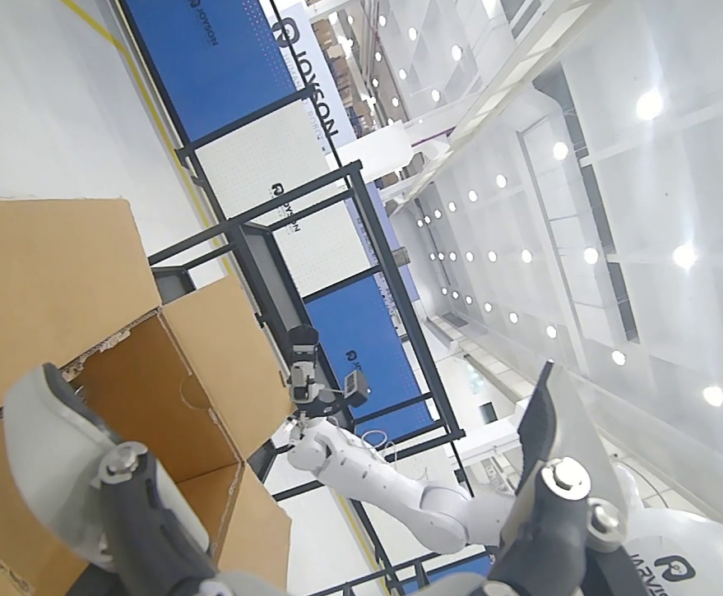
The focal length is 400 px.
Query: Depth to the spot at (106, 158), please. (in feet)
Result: 7
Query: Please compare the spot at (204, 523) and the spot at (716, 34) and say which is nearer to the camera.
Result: spot at (204, 523)
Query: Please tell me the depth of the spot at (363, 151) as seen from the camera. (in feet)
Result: 15
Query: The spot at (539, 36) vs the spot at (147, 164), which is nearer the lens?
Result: spot at (147, 164)
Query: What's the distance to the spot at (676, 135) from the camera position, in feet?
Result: 11
